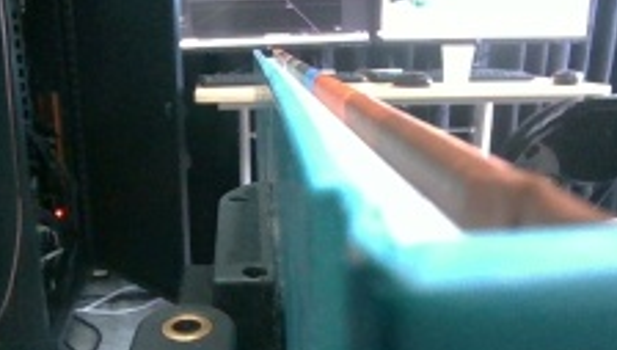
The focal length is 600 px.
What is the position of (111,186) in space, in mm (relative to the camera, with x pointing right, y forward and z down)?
(-629, 1859, 35)

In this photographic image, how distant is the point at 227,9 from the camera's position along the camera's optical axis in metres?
1.734

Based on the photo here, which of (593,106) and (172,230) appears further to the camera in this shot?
(172,230)

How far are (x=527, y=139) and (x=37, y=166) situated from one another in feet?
4.624

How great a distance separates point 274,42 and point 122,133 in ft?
1.715

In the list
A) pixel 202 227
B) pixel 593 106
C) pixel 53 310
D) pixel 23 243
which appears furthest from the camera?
pixel 202 227

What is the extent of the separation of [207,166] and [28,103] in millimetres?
583

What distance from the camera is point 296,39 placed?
1.799m

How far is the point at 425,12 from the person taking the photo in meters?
1.816

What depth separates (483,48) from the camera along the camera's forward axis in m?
1.974

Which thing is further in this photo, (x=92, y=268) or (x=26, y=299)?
(x=92, y=268)

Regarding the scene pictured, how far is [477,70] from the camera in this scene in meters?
1.835

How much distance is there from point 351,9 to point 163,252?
905 millimetres

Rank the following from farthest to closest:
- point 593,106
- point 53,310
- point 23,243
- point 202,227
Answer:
point 202,227
point 53,310
point 23,243
point 593,106

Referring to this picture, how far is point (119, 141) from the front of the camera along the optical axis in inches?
70.04

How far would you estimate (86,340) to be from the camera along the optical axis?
170.5 cm

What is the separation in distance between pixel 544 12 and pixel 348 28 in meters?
0.570

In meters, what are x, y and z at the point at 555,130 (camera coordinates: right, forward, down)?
(0.383, 0.988, -0.067)

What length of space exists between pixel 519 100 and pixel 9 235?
4.114 ft

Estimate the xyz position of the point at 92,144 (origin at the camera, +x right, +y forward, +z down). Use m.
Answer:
(-0.701, 1.889, -0.099)

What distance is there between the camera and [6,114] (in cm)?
126.3

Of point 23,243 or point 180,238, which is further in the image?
point 180,238

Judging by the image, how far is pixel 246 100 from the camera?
144.8 centimetres
